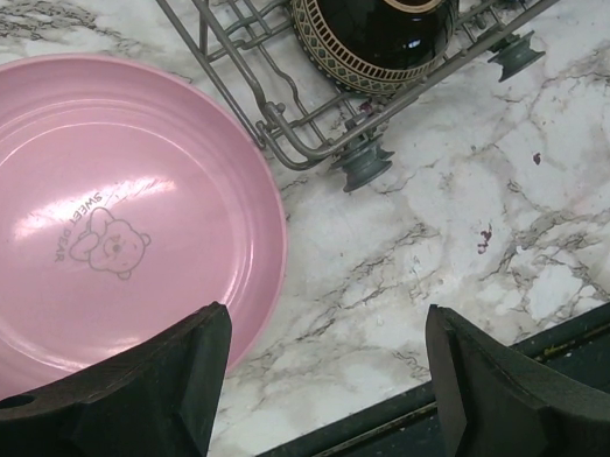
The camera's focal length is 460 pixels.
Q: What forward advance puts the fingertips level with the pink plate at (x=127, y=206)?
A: 115 mm.
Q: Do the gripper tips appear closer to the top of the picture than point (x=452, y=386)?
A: Yes.
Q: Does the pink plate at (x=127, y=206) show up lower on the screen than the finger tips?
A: No.
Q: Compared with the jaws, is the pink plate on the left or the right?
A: Left.
